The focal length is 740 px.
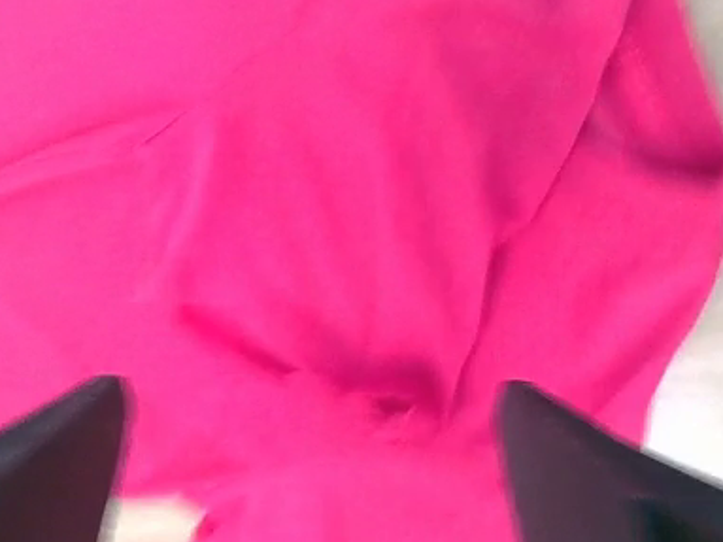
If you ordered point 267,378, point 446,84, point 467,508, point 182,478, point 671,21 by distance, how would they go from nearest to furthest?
point 671,21 < point 446,84 < point 467,508 < point 267,378 < point 182,478

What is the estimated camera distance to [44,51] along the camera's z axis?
34.8 centimetres

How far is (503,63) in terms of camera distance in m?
0.263

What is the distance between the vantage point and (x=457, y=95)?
26.9 centimetres

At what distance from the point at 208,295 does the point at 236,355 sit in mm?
30

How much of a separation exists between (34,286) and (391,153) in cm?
21.0

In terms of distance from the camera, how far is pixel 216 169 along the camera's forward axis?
1.034 ft

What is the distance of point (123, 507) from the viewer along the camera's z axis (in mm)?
379

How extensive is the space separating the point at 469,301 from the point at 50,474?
0.648ft

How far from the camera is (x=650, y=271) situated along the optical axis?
0.255 metres

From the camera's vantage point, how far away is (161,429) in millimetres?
355

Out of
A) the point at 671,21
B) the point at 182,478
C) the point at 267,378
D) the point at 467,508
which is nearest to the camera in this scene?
the point at 671,21

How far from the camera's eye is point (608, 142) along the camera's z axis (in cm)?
25.8

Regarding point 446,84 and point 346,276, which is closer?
point 446,84

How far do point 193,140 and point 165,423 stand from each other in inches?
5.41

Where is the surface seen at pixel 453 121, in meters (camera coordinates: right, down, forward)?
(0.033, -0.054, 0.271)

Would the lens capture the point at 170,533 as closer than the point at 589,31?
No

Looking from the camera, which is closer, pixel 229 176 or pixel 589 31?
pixel 589 31

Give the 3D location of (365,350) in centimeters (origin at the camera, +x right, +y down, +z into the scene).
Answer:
(0.1, 3.2, 30.1)

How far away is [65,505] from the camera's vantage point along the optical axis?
0.106 m

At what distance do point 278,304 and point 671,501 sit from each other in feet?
0.783

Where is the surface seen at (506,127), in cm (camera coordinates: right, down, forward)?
(5.1, -5.0, 26.6)

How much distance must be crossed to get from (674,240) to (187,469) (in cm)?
23.9
